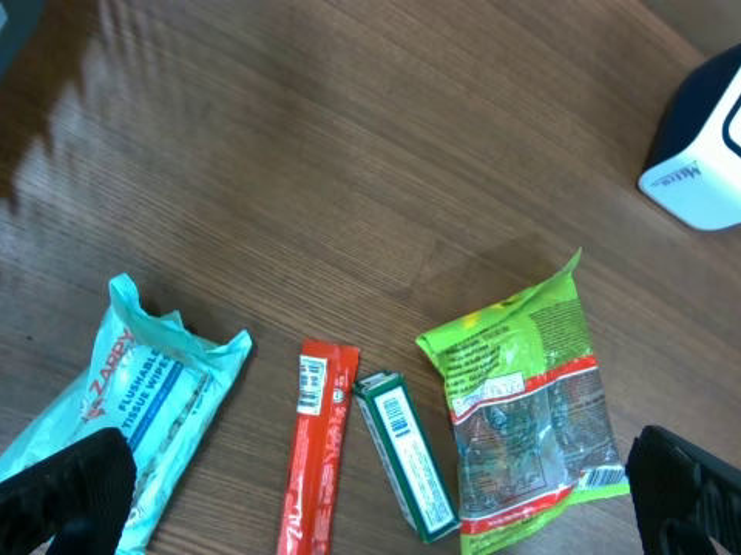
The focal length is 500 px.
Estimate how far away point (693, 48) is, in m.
0.441
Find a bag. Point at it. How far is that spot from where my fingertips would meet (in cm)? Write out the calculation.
Where the fingertips would meet: at (378, 456), depth ≈ 9.5 cm
Bag: at (511, 355), depth ≈ 30.5 cm
Forward = object depth - fingertip depth = 30.5 - 9.5 = 21.0 cm
Right of the fingertips ≈ 7.9 cm
Down from the fingertips ≈ 1.3 cm
Total distance = sqrt(forward^2 + right^2 + down^2) = sqrt(21.0^2 + 7.9^2 + 1.3^2) = 22.5 cm
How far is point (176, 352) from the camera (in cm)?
25.0
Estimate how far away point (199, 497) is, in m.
0.273
